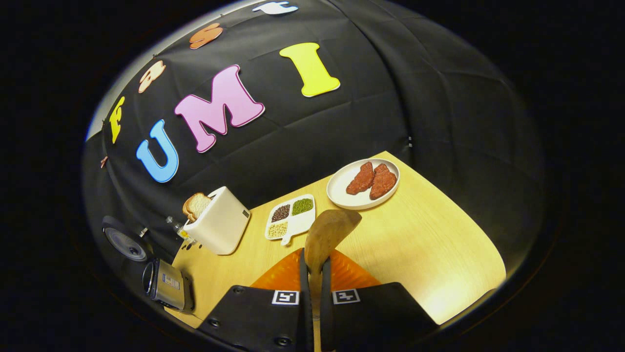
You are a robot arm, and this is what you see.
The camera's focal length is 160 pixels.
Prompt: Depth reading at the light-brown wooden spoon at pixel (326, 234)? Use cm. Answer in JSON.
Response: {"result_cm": 10.5}

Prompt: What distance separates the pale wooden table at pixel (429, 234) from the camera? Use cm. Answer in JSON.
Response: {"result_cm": 20.3}

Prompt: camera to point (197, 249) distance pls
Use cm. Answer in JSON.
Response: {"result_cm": 50.8}

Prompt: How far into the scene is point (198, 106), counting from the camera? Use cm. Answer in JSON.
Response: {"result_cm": 44.8}

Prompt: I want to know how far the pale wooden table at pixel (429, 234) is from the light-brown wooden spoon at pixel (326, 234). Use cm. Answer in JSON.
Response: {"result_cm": 22.5}

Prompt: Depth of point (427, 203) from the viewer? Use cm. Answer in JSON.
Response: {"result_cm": 25.7}

